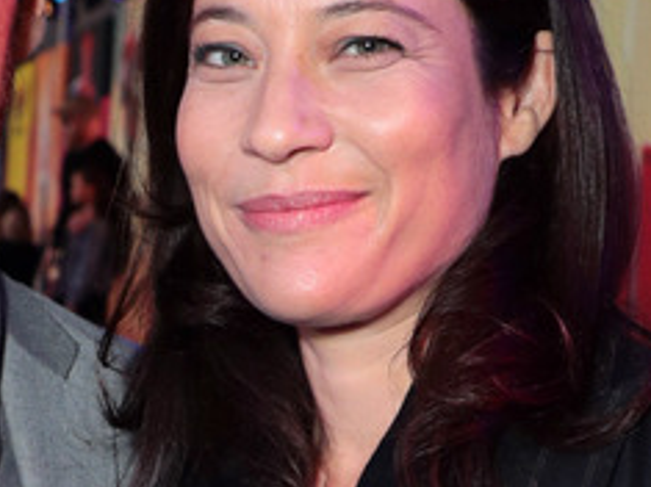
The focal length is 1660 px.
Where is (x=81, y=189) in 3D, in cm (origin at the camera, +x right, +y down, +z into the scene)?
(-125, -28, 847)

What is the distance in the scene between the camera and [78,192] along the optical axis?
28.1 ft

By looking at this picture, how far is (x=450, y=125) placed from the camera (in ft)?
6.20

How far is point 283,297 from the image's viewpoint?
194cm

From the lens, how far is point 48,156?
1653 cm

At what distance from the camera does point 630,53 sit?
498cm

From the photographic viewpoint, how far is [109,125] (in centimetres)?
1304

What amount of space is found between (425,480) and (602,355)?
240mm

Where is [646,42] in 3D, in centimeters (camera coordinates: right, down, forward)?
(90, -57, 491)

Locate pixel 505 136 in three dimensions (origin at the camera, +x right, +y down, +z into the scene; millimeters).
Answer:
(207, -126, 1998)

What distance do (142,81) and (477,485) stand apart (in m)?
0.79

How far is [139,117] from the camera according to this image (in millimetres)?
2358

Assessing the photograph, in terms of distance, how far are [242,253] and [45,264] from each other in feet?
30.1

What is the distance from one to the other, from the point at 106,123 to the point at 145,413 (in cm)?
1086

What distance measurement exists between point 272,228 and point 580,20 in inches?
17.0

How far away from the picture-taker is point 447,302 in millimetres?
1976

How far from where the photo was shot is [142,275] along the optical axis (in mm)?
2463
